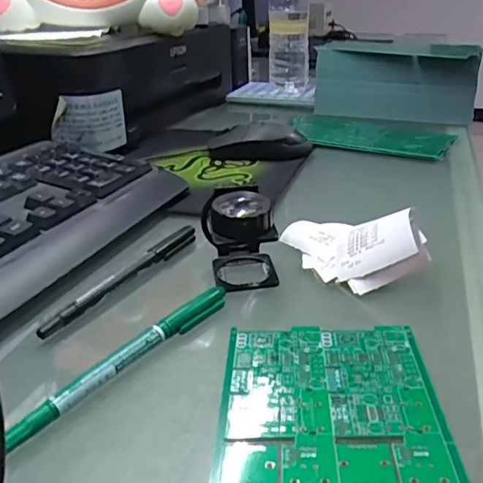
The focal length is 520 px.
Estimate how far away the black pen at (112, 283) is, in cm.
34.5
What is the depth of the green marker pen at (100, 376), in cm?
27.0
